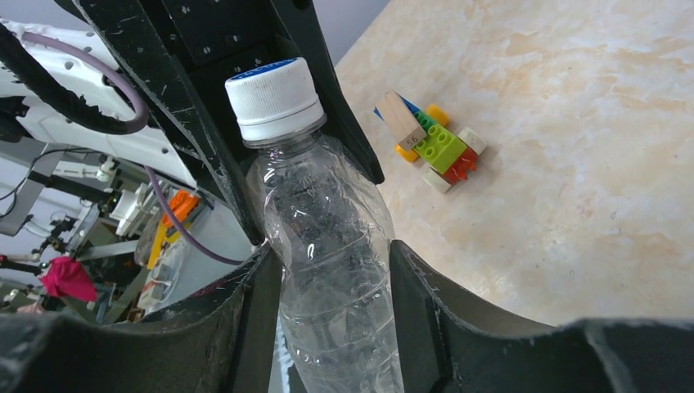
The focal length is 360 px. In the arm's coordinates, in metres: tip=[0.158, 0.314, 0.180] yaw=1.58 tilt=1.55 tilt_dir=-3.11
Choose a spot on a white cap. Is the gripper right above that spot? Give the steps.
White cap: pixel (271, 92)
Spot straight below the gripper: (337, 247)
Offset right in the image ≈ 0.027 m, ignoring height (the point only appears left of the landing spot because of the viewpoint)
Offset up in the image ≈ 0.022 m
Image right, in the arm's axes = (cos(yaw), sin(yaw)) = (cos(1.58), sin(1.58)) = (-0.009, 1.000)
Image up, in the arm's axes = (-sin(yaw), cos(yaw)) = (-1.000, -0.009)
Move = offset right × image right + offset up × image up = 0.027 × (-0.009, 1.000) + 0.022 × (-1.000, -0.009) = (-0.022, 0.027) m
New position = tip + move = (0.158, 0.314) + (-0.022, 0.027) = (0.136, 0.341) m
Distance to move = √((-0.022)² + 0.027²) = 0.035 m
Lined up (within 0.02 m)? 0.035 ≥ 0.02, so no
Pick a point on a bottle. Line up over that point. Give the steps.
Bottle: pixel (322, 209)
Spot straight below the gripper: (337, 247)
Offset right in the image ≈ 0.018 m, ignoring height (the point only appears left of the landing spot because of the viewpoint)
Offset up in the image ≈ -0.003 m
Image right, in the arm's axes = (cos(yaw), sin(yaw)) = (cos(1.58), sin(1.58)) = (-0.009, 1.000)
Image up, in the arm's axes = (-sin(yaw), cos(yaw)) = (-1.000, -0.009)
Move = offset right × image right + offset up × image up = 0.018 × (-0.009, 1.000) + (-0.003) × (-1.000, -0.009) = (0.003, 0.018) m
New position = tip + move = (0.158, 0.314) + (0.003, 0.018) = (0.161, 0.332) m
Distance to move = √(0.003² + 0.018²) = 0.018 m
Lined up already (within 0.02 m)? 0.018 < 0.02, so yes
